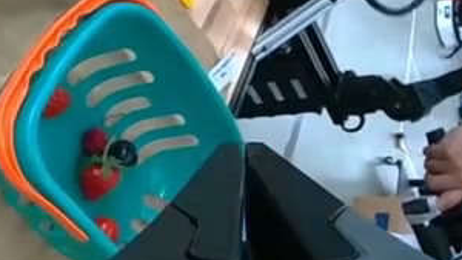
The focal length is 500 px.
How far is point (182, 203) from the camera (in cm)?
7.5
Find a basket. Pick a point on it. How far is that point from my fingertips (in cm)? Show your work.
Where the fingertips would meet: pixel (251, 168), depth ≈ 11.0 cm
Basket: pixel (107, 54), depth ≈ 39.8 cm
Forward = object depth - fingertip depth = 39.8 - 11.0 = 28.8 cm
Right of the fingertips ≈ -8.8 cm
Down from the fingertips ≈ -4.0 cm
Distance = sqrt(forward^2 + right^2 + down^2) = sqrt(28.8^2 + (-8.8)^2 + (-4.0)^2) = 30.4 cm
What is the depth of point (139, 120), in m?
0.45
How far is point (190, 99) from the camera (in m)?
0.42
